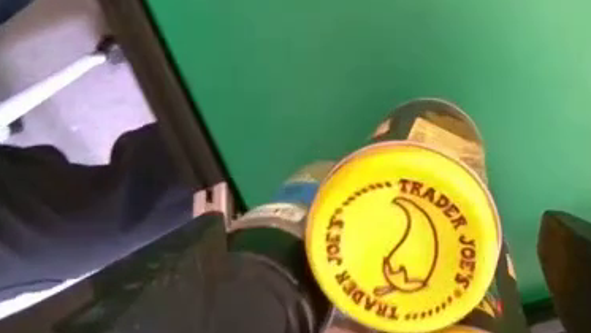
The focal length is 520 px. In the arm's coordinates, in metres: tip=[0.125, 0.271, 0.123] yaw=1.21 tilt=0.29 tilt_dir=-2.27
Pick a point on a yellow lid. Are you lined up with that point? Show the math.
Yellow lid: at (403, 222)
Spot straight below the gripper: (407, 199)
Gap right in the picture ≈ -0.001 m
Gap up in the picture ≈ -0.007 m
Picture right, in the arm's axes = (cos(yaw), sin(yaw)) = (cos(1.21), sin(1.21)) = (0.353, 0.936)
Picture up, in the arm's axes = (-sin(yaw), cos(yaw)) = (-0.936, 0.353)
Move = gap right × picture right + gap up × picture up = -0.001 × (0.353, 0.936) + (-0.007) × (-0.936, 0.353) = (0.006, -0.003) m
New position = tip + move = (0.125, 0.271) + (0.006, -0.003) = (0.131, 0.268) m
Length of the move = √(0.006² + (-0.003)²) = 0.007 m
Lined up (within 0.02 m)? 0.007 < 0.02, so yes
